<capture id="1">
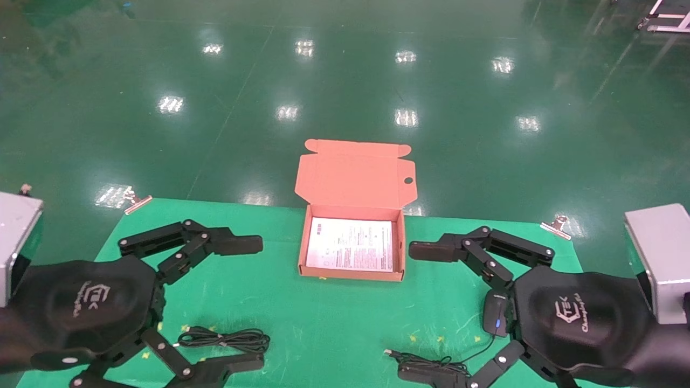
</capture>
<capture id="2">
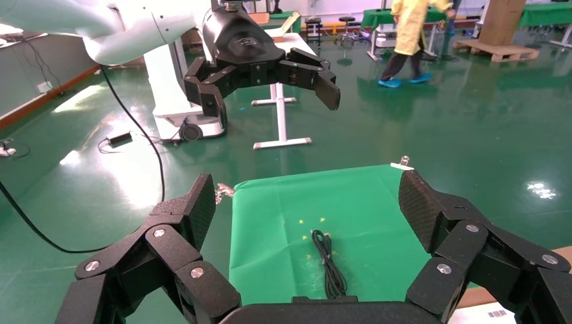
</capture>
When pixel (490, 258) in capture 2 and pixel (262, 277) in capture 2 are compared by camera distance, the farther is pixel (262, 277) in capture 2.
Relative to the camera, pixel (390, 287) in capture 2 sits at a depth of 629 millimeters.
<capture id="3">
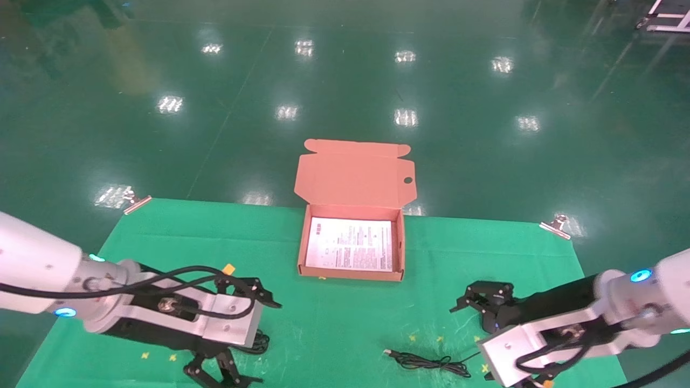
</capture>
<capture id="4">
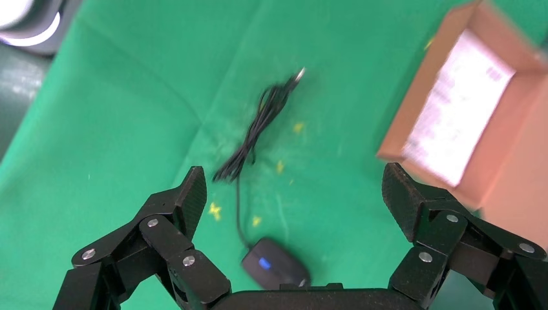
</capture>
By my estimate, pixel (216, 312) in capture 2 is 73 millimeters from the camera.
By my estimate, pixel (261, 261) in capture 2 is 693 millimeters from the camera.
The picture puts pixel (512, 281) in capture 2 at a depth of 91 millimeters.
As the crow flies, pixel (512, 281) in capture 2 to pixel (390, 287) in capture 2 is 602 millimeters.
